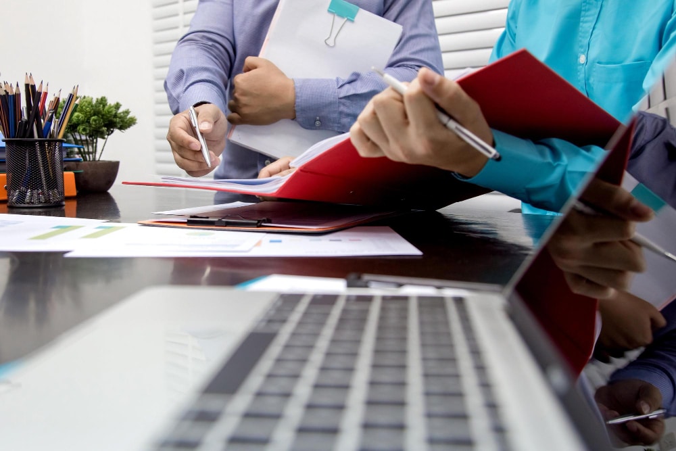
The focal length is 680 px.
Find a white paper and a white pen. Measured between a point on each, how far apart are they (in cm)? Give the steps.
White paper: at (266, 245), depth ~ 58.3 cm
White pen: at (447, 122), depth ~ 55.0 cm
Difference in the image plane ~ 17.9 cm
Depth difference = 58.3 - 55.0 = 3.3 cm
Distance = sqrt(difference in the image plane**2 + depth difference**2) = sqrt(17.9**2 + 3.3**2) = 18.2 cm
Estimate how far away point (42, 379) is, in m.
0.33
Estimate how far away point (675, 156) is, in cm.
51.0
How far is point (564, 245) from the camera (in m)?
0.41
